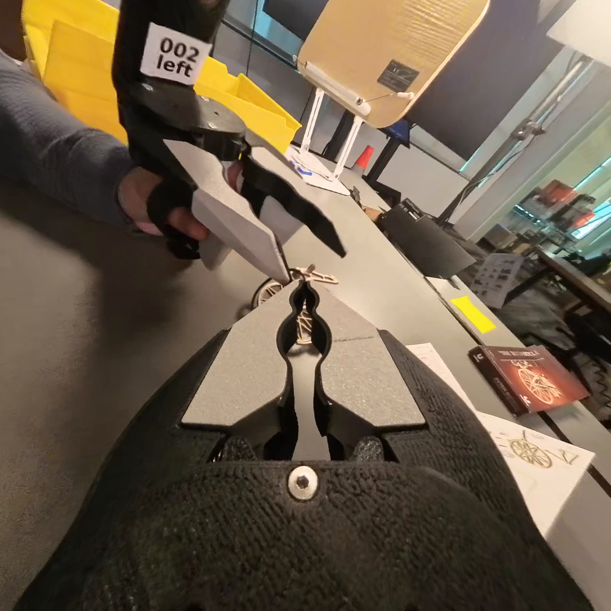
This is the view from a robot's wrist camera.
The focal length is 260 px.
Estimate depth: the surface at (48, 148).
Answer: It's about 18.9 cm away.
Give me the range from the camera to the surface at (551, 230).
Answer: It's roughly 491.4 cm from the lens.
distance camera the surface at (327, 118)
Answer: 244.0 cm, roughly.
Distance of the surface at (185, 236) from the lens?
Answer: I'd estimate 17.8 cm.
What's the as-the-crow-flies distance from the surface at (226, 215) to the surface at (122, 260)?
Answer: Roughly 13.4 cm in a straight line.
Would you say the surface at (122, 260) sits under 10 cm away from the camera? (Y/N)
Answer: N
